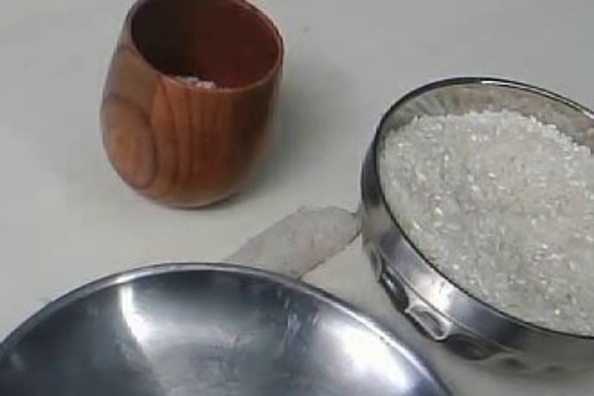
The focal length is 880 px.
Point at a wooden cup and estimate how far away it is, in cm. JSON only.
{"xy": [197, 65], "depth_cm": 41.0}
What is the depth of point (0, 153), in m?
0.400
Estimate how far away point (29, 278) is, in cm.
36.2
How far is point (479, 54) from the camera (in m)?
0.525
